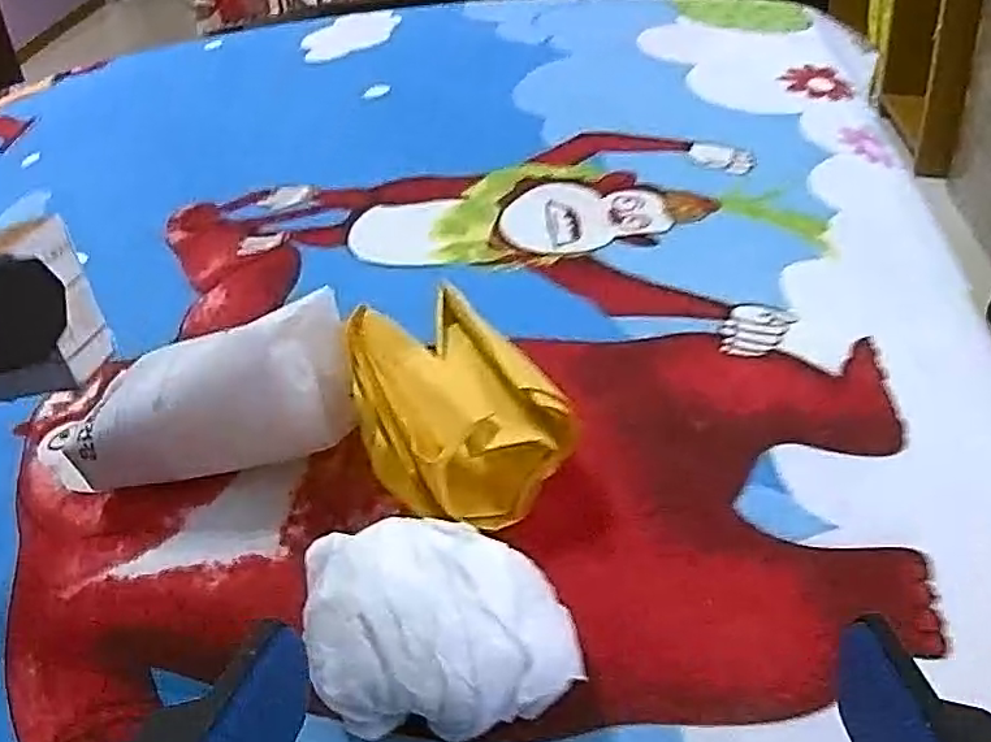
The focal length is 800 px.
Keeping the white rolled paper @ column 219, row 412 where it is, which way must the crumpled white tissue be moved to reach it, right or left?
Left

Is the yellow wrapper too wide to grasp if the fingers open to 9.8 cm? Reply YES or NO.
NO

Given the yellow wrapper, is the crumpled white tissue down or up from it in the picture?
Down

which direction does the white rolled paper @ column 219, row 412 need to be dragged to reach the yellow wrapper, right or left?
Right

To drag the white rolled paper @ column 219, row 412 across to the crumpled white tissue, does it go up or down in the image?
Down

